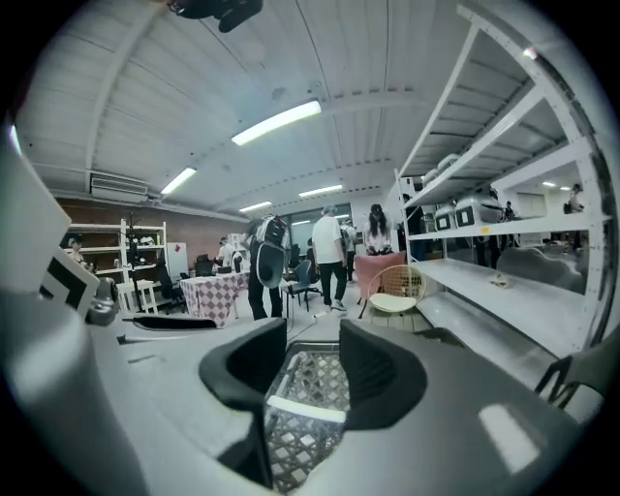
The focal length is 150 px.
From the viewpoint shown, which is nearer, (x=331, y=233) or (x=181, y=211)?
(x=331, y=233)

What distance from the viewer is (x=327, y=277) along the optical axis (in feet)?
7.178

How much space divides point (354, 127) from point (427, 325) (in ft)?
9.725

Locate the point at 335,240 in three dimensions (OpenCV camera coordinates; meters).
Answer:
(0.341, -0.119, 2.017)

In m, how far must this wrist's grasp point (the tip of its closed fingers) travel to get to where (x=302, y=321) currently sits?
2.067

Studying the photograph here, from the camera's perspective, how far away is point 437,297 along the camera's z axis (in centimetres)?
154.6

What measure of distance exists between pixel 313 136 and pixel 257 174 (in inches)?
66.56

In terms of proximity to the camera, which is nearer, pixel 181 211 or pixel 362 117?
pixel 362 117

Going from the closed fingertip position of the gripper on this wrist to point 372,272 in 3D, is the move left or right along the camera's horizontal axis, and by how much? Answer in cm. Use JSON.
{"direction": "right", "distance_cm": 70.6}

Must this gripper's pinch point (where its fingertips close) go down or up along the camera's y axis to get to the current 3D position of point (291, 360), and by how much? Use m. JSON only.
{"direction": "down", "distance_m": 0.316}

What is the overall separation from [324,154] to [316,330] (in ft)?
10.306

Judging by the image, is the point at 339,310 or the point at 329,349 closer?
the point at 329,349

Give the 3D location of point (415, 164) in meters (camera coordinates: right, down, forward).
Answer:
(1.178, -0.968, 1.317)

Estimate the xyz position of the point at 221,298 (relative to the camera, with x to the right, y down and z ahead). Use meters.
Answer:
(-1.002, 0.553, 1.437)

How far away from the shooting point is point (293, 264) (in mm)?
5638

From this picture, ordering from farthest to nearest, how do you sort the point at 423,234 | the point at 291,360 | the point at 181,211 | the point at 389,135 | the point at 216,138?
the point at 181,211 > the point at 389,135 > the point at 216,138 > the point at 423,234 > the point at 291,360

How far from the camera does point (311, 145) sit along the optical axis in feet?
7.846

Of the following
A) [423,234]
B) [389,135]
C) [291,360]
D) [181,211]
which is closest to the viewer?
[291,360]

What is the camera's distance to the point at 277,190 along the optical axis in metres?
4.233

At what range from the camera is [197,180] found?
2727 millimetres

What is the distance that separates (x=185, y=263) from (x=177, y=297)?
0.981m

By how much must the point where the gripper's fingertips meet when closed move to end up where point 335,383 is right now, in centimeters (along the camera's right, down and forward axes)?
(7.3, 30.9, 20.4)

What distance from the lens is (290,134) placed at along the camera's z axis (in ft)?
6.602

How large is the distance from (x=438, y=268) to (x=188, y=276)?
179.42 inches

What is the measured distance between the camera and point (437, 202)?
1.491m

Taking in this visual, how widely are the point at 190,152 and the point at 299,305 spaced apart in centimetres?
333.1

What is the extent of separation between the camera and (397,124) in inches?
70.29
